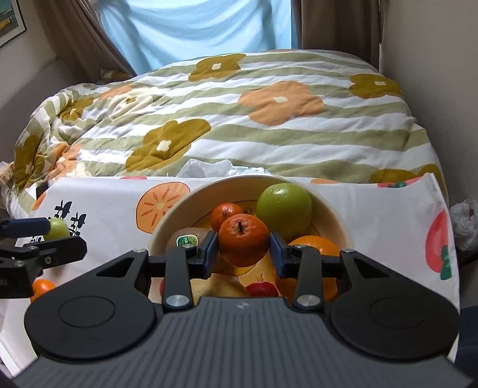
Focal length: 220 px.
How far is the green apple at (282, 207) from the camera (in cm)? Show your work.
Physical size ~ 5.5 cm
Endpoints: (260, 195), (310, 223)
Size in pixels = sqrt((310 - 260)**2 + (223 - 195)**2) = 57 px
Distance = focal length * physical size / size in pixels = 220 * 5.5 / 57 = 21.2 cm
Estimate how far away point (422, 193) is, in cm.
20.1
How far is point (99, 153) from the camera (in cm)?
74.2
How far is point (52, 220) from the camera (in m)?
0.239
